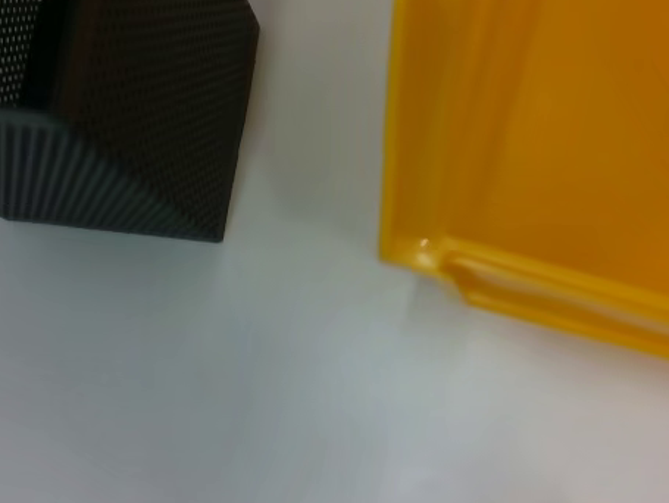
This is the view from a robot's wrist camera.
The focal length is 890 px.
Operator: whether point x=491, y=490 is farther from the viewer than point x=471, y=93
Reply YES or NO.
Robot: YES
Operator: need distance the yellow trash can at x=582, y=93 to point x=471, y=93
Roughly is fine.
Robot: 81 millimeters
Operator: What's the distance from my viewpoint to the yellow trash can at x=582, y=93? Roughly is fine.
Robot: 258 millimeters
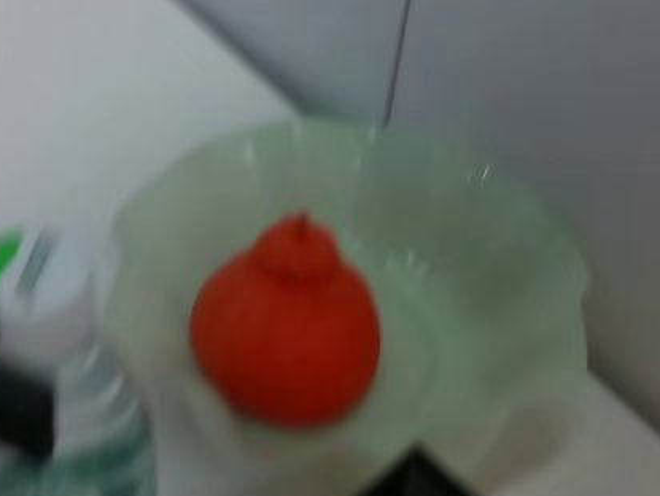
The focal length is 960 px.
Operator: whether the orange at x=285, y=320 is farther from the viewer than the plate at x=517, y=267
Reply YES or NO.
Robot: NO
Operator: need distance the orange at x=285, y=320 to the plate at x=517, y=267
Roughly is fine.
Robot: 134 millimeters
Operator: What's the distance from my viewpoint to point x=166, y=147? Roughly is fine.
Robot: 574 millimeters
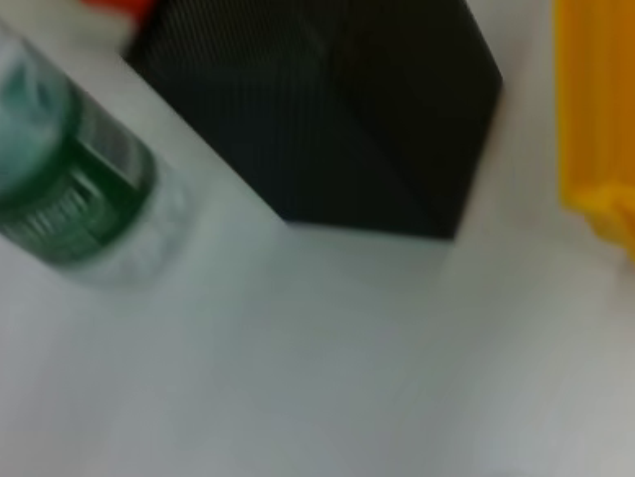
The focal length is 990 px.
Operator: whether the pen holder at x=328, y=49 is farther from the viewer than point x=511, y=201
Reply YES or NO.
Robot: NO
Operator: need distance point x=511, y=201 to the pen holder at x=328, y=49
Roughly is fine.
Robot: 107 millimeters
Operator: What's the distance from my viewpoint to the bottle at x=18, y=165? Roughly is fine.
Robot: 328 millimeters
